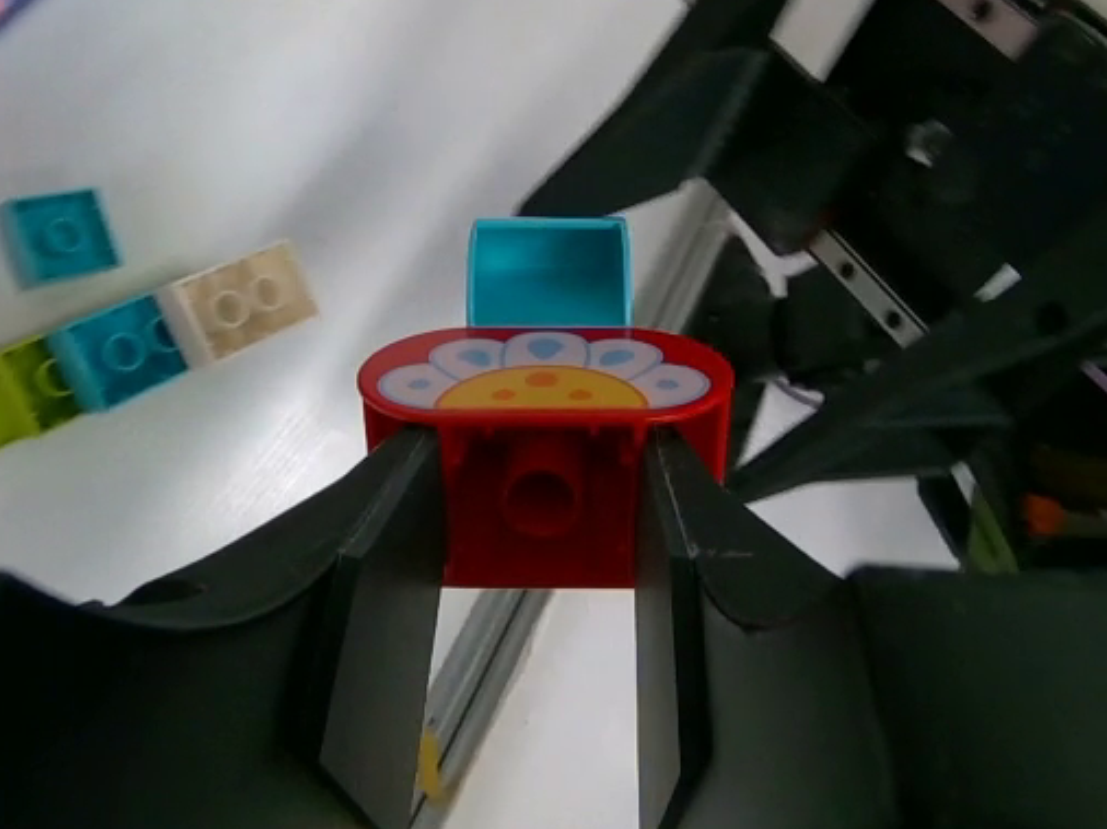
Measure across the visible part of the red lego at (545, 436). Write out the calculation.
True span ~ 4.7 cm
Opposite edges: (545, 331), (545, 587)
Span in the image = 587 - 331 = 256 px
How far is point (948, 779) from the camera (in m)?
0.03
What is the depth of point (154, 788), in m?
0.05
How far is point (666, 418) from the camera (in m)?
0.13
